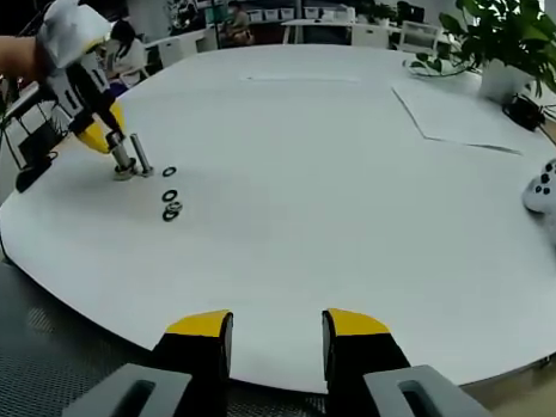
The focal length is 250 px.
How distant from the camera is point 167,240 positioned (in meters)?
0.221

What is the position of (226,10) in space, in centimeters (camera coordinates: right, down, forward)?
(-79.4, -322.5, 309.6)

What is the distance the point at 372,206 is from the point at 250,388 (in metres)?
0.188

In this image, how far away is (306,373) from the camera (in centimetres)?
13.4

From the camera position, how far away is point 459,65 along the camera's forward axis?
0.470 m

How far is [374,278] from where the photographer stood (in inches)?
7.01

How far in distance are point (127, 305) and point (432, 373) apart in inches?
8.32

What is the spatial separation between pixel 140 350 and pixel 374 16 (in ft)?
11.911

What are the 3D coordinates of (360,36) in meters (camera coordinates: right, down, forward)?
(0.979, -1.963, 2.292)

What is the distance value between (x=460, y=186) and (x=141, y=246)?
0.354 meters

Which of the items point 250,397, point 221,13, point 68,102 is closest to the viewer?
point 250,397

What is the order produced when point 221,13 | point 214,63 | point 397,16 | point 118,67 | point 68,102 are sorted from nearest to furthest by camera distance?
point 68,102, point 214,63, point 118,67, point 397,16, point 221,13

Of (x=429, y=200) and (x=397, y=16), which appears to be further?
(x=397, y=16)

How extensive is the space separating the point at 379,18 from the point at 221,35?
2561 mm

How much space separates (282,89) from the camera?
0.485 m

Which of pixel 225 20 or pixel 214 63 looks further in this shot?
pixel 225 20

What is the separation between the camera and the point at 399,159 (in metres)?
0.283

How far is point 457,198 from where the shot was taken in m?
0.227

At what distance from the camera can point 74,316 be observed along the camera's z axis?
0.159m

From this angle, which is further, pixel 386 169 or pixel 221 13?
pixel 221 13

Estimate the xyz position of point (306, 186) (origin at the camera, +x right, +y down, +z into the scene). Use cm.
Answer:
(3.0, -2.2, 25.9)

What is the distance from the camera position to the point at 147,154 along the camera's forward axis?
1.129 feet

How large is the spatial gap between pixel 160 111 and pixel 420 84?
621 millimetres
